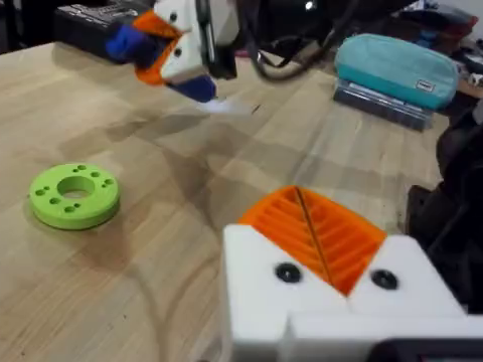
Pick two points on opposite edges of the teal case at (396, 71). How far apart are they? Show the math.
Real size: about 11.6 cm
Endpoints: (388, 94), (407, 42)
Apparent size = sqrt((407 - 388)^2 + (94 - 42)^2) = 55 px
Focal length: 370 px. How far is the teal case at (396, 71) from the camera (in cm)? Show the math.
Distance = focal length * real size / apparent size = 370 * 11.6 / 55 = 78.0 cm
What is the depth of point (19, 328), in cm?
27.7
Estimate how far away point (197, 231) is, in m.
0.40
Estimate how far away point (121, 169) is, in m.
0.45
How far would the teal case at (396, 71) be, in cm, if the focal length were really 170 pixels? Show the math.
Distance = focal length * real size / apparent size = 170 * 11.6 / 55 = 35.9 cm
